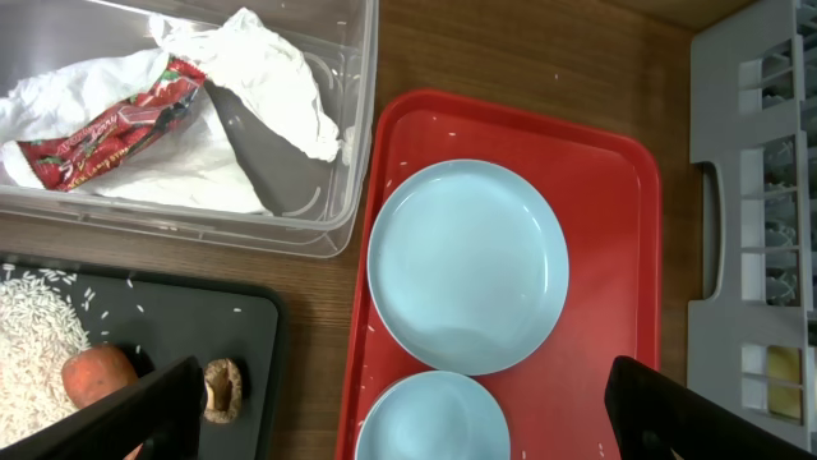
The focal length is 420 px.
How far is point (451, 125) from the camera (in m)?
0.390
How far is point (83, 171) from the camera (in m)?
0.271
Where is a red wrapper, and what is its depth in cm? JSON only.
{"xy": [72, 159], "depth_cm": 27.7}
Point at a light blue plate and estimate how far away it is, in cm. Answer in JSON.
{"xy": [469, 270], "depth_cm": 37.3}
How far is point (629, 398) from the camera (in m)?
0.086
